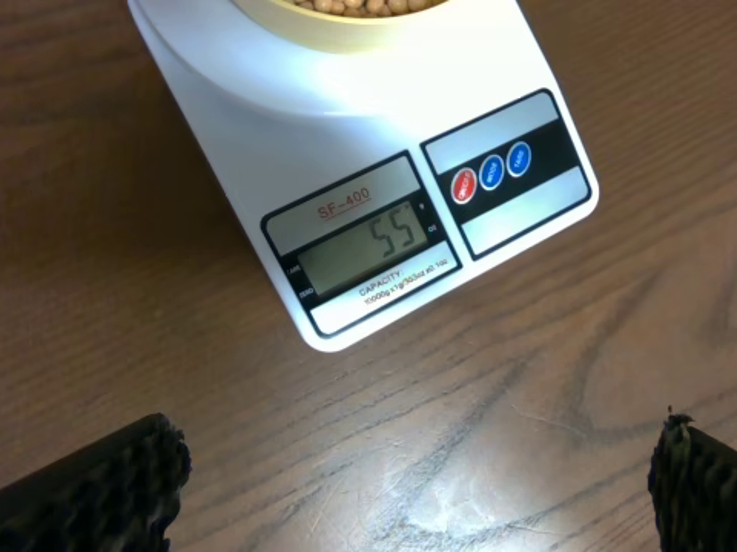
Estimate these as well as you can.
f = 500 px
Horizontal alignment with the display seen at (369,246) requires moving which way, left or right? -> Going by the photo, left.
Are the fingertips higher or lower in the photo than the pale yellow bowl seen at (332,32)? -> In the photo, the fingertips appear lower than the pale yellow bowl seen at (332,32).
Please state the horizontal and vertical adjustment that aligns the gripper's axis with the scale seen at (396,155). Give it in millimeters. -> The alignment correction needed for the scale seen at (396,155) in the gripper frame is 12 millimeters left and 26 millimeters up.
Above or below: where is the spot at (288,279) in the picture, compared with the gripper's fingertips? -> The spot at (288,279) appears above the gripper's fingertips in the picture.
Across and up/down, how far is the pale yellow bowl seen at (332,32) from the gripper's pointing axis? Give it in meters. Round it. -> It's 0.03 meters left and 0.07 meters up in the gripper's frame.
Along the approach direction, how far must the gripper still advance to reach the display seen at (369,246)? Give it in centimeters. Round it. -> 12 centimeters in the pointing direction.
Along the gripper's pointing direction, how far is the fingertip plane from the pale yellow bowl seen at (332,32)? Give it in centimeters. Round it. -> Around 10 centimeters to go.
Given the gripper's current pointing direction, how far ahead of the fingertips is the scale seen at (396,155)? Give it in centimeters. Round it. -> The scale seen at (396,155): 14 centimeters.
